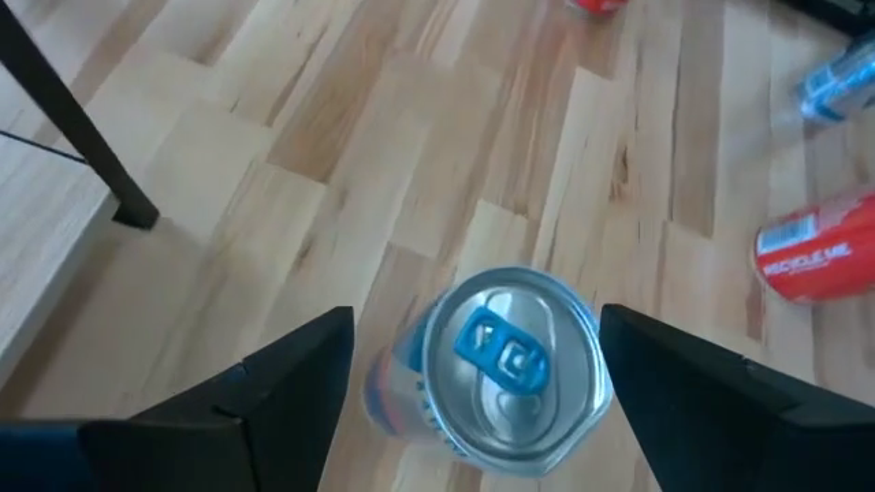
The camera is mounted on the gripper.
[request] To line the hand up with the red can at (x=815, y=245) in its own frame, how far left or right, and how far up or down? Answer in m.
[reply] 0.23 metres to the right; 0.04 metres down
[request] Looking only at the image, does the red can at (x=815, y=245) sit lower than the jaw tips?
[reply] no
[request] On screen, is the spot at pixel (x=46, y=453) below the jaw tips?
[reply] yes
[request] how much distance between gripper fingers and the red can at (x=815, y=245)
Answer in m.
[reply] 0.29 metres
